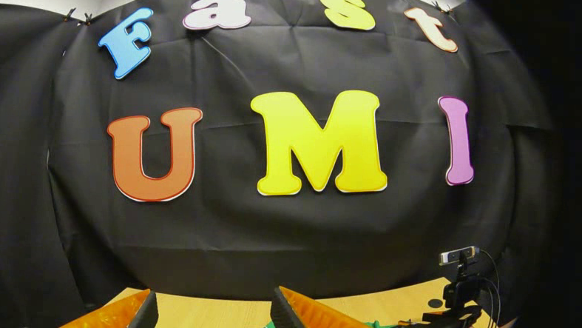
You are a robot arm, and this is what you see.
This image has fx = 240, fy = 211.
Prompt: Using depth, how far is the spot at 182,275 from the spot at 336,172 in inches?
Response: 21.1 inches.

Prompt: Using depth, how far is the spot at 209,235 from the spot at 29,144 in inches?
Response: 27.9 inches.

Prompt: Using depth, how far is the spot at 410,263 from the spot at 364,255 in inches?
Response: 7.0 inches.

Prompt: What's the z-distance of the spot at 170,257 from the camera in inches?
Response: 21.5 inches.

